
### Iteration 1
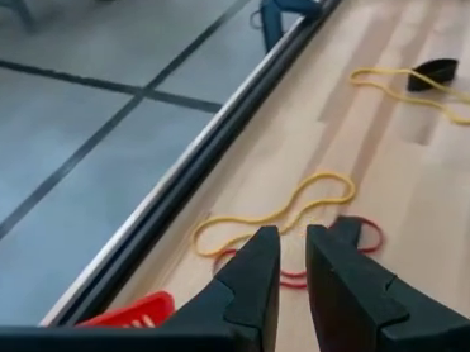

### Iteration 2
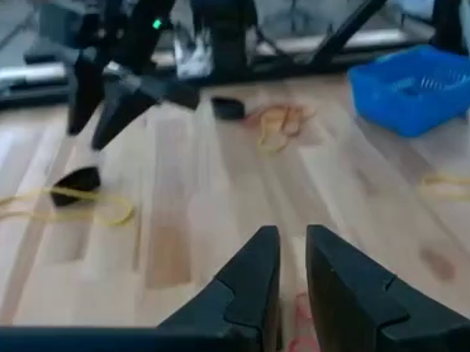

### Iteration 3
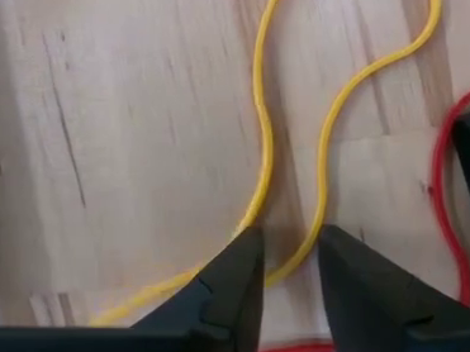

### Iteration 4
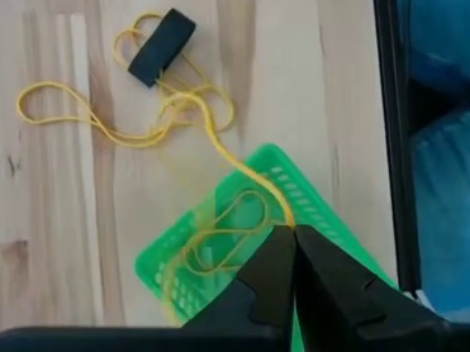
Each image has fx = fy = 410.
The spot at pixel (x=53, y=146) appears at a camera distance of 28.3 centimetres.
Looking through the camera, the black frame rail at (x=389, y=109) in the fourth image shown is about 33.1 centimetres away.
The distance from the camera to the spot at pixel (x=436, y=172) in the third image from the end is 42.0 centimetres.
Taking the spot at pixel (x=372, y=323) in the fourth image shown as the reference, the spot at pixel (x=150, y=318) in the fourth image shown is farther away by 23.2 centimetres.
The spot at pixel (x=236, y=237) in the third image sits 10.4 centimetres from the camera.
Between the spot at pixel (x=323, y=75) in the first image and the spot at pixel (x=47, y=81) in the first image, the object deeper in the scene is the spot at pixel (x=47, y=81) in the first image.
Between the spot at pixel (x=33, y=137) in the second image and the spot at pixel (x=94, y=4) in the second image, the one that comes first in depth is the spot at pixel (x=94, y=4) in the second image.
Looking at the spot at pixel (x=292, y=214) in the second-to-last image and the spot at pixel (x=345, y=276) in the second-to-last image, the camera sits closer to the spot at pixel (x=345, y=276) in the second-to-last image.
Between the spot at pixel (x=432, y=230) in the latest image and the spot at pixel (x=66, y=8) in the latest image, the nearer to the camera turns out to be the spot at pixel (x=66, y=8) in the latest image.
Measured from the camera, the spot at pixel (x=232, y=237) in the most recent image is 30.1 centimetres away.
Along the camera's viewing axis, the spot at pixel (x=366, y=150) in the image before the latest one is 10.4 centimetres out.
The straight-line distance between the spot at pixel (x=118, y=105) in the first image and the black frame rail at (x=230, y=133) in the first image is 191.9 centimetres.
